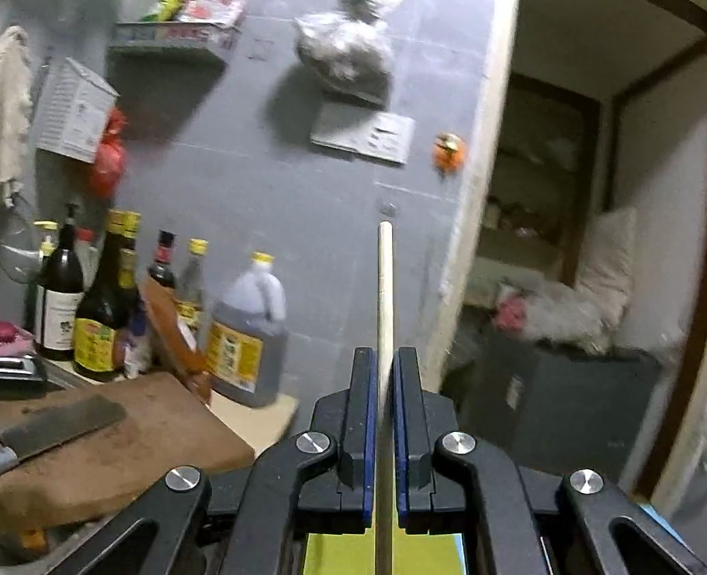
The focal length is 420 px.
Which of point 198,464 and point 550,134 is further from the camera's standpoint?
point 550,134

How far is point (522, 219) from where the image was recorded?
6.485 ft

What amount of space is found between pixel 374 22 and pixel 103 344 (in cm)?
70.8

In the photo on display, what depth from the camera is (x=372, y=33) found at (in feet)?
2.059

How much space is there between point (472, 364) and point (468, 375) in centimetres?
4.8

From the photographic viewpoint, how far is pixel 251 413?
25.79 inches

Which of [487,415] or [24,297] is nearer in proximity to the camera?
[24,297]

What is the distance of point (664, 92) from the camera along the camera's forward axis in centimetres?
124.0

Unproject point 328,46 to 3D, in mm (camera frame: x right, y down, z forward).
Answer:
(-46, -402, 618)

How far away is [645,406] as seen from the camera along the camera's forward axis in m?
1.108

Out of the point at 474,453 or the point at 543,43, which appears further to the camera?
the point at 543,43

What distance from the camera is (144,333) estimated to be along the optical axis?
0.615m

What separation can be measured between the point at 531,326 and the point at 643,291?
1.786 ft

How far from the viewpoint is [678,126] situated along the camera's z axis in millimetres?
1151

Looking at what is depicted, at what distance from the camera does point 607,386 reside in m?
1.100

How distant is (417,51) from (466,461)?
0.795 m

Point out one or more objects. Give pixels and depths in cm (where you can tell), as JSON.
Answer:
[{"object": "thin pale wooden chopstick", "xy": [384, 284]}, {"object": "cleaver", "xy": [35, 437]}, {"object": "wooden cutting board", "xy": [159, 447], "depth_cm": 40.8}]

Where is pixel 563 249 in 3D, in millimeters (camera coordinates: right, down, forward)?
(1064, -180, 1932)
